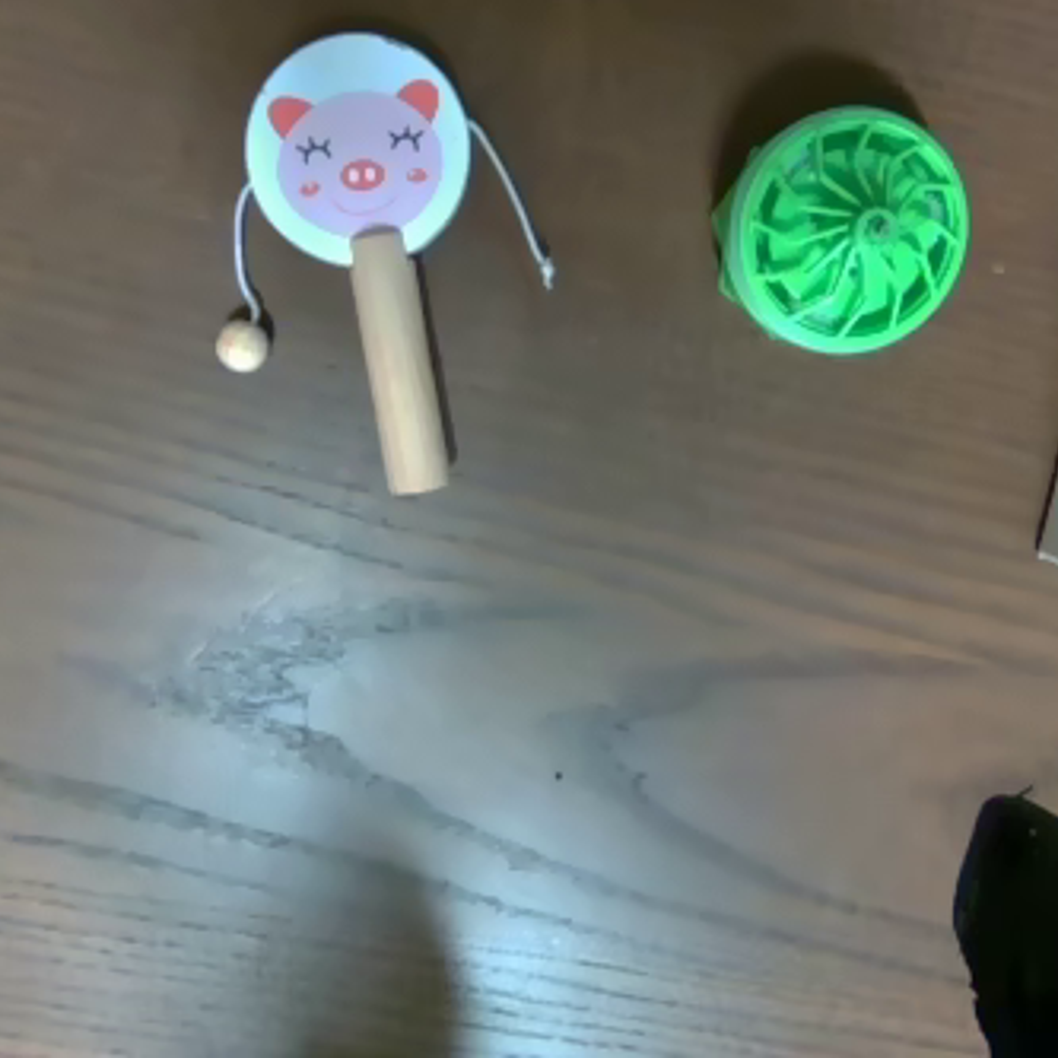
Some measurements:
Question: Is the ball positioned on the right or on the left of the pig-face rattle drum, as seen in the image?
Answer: Right

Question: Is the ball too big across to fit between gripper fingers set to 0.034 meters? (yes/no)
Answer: Yes

